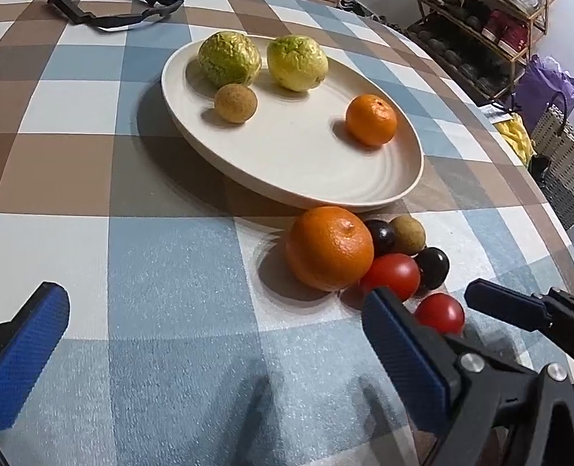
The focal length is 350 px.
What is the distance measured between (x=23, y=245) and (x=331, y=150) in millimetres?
206

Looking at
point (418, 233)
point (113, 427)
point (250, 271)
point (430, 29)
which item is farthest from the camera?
point (430, 29)

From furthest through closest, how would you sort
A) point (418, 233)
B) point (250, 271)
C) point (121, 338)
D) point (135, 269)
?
1. point (418, 233)
2. point (250, 271)
3. point (135, 269)
4. point (121, 338)

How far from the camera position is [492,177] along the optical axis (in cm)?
33.9

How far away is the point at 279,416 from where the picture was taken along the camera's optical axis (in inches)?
5.36

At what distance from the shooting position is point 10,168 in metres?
0.149

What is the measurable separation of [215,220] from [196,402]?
9.4cm

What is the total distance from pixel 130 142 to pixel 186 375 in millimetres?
141

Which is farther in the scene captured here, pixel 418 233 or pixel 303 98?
pixel 303 98

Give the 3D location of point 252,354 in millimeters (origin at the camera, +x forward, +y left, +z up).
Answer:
(148, 13, -54)

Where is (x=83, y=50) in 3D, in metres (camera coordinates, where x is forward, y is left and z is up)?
(0.234, 0.170, 0.155)

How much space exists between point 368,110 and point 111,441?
25.5cm

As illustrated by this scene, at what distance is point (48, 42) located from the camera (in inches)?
8.96

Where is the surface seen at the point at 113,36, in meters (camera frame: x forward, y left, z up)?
(0.261, 0.156, 0.182)

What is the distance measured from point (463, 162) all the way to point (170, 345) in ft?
1.063

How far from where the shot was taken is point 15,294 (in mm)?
118

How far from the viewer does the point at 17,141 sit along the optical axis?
0.161 meters

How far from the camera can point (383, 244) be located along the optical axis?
0.613ft

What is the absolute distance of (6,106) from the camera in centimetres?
17.1

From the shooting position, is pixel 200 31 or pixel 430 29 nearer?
pixel 200 31

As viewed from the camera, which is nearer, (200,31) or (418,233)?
(418,233)

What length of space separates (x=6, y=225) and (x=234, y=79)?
0.579ft

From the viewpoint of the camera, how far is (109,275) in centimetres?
14.3
